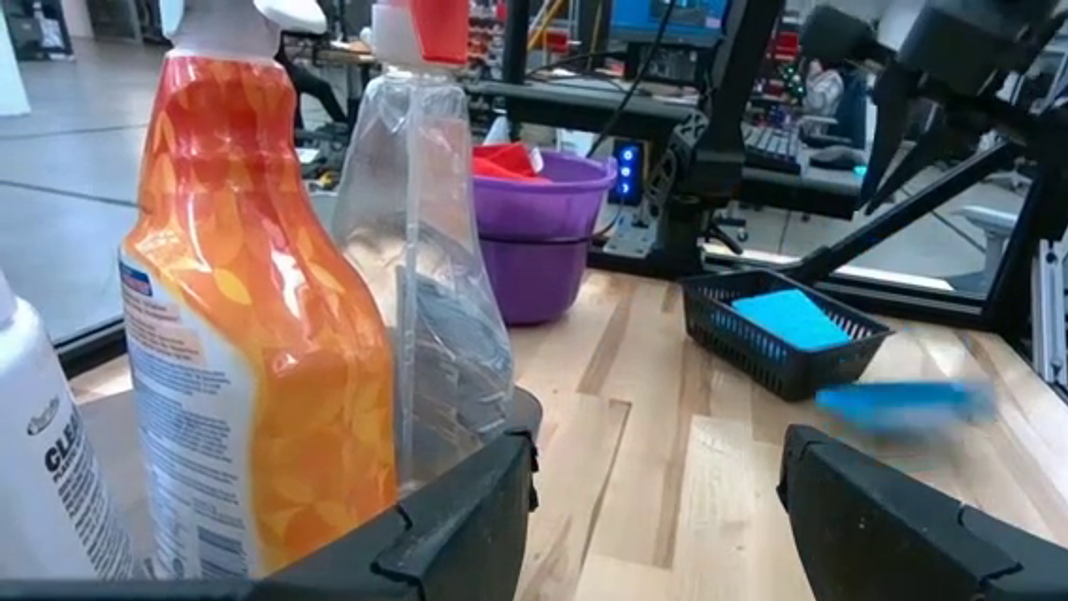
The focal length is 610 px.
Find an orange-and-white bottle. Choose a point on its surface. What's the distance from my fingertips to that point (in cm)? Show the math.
Where the fingertips would meet: pixel (664, 452), depth ≈ 11.0 cm
Orange-and-white bottle: pixel (260, 360), depth ≈ 18.7 cm
Ahead = object depth - fingertip depth = 18.7 - 11.0 = 7.7 cm
Right of the fingertips ≈ -11.7 cm
Down from the fingertips ≈ -1.4 cm
Straight-line distance = sqrt(ahead^2 + right^2 + down^2) = sqrt(7.7^2 + (-11.7)^2 + (-1.4)^2) = 14.1 cm
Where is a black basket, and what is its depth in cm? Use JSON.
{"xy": [793, 370], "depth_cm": 46.3}
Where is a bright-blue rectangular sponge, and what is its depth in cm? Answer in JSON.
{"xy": [780, 311], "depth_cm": 53.2}
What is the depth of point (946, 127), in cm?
36.6
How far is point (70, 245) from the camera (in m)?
2.707
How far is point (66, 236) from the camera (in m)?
2.811
